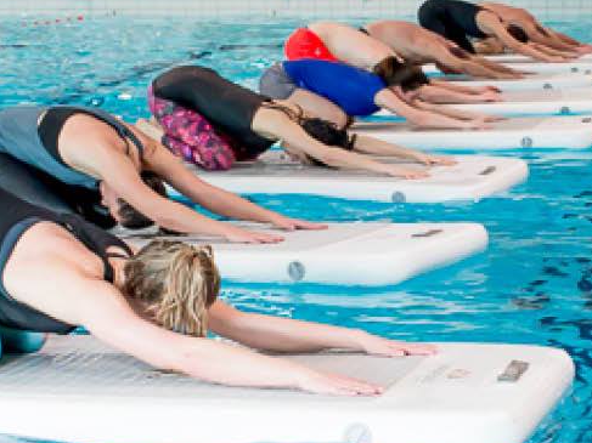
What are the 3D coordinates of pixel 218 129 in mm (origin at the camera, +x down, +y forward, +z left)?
(-466, 8823, 393)

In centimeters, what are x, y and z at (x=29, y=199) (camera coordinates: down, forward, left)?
(-8, 649, 99)

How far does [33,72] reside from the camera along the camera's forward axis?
15.7 meters

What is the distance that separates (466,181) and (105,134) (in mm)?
2610

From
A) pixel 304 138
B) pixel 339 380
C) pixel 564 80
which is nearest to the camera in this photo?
pixel 339 380

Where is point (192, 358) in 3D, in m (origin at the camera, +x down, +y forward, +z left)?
(0.35, 4.44, 0.26)

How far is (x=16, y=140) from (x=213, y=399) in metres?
2.31

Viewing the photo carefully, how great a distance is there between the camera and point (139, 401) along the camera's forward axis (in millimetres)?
4549

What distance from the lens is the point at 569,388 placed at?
5071mm

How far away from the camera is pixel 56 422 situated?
4538mm

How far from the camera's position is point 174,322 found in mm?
4434

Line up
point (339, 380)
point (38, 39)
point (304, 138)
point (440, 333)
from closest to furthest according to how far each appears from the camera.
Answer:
point (339, 380)
point (440, 333)
point (304, 138)
point (38, 39)

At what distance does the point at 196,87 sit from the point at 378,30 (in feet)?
13.5

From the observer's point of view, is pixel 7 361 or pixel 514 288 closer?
pixel 7 361

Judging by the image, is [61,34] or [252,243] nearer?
[252,243]

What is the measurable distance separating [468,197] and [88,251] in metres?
4.14

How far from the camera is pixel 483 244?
23.9 feet

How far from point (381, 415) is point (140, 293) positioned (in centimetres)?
68

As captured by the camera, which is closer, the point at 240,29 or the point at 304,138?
the point at 304,138

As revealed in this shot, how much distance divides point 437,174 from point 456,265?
5.63 ft

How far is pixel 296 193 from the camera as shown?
28.0ft

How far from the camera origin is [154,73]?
51.8 ft

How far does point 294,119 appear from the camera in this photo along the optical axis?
8.55m
